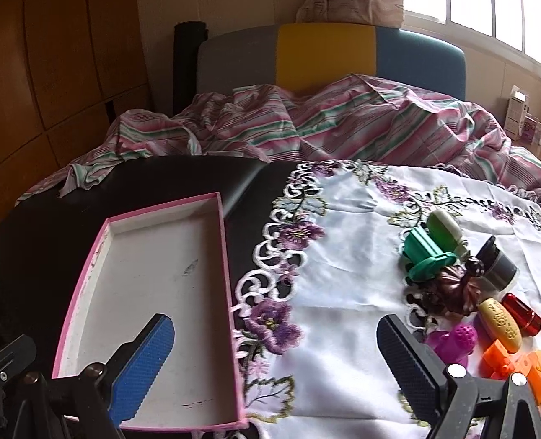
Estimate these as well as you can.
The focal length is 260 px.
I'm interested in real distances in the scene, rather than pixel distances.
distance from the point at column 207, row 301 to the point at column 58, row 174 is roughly 34 inches
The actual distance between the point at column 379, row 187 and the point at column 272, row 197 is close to 7 inches.
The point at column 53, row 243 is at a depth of 15 inches.
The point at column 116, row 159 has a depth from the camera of 25 inches.
